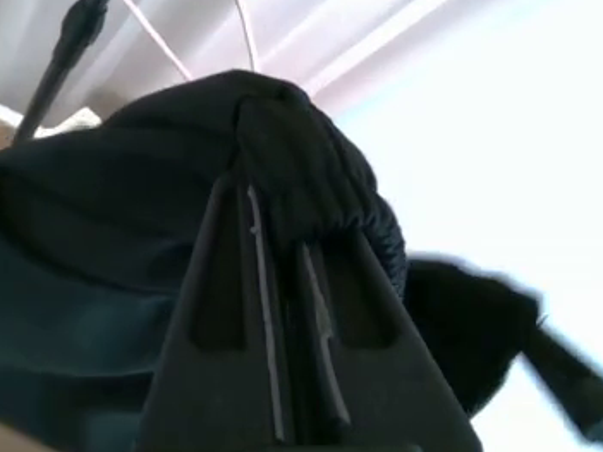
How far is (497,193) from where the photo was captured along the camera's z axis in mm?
1294

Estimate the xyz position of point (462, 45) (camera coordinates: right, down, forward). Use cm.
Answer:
(36.2, -41.1, 131.3)

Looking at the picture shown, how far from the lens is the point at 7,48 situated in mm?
933

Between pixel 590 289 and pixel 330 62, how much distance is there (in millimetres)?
713

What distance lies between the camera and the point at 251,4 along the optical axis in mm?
934

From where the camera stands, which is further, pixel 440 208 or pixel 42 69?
pixel 440 208

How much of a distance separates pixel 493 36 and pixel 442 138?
0.249 metres

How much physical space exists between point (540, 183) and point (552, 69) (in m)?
0.228

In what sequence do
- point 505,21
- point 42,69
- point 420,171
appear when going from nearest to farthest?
point 42,69 < point 505,21 < point 420,171

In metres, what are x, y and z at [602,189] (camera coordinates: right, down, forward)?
(0.562, -0.070, 1.135)

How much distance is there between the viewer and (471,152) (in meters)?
1.330

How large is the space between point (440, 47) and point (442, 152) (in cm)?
24.3

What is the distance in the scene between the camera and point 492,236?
4.315ft

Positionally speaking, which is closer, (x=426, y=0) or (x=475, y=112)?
(x=426, y=0)

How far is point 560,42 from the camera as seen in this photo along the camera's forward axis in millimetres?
1161

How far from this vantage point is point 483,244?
1.332 metres

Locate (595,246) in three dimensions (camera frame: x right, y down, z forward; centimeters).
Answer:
(55.9, 3.8, 115.8)

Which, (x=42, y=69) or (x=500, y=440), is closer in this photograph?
(x=42, y=69)

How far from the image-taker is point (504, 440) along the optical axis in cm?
135.0

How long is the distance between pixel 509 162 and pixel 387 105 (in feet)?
1.206

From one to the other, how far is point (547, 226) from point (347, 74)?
1.864 feet

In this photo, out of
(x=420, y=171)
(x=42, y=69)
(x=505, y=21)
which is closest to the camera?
(x=42, y=69)

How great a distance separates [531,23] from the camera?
1.199 metres
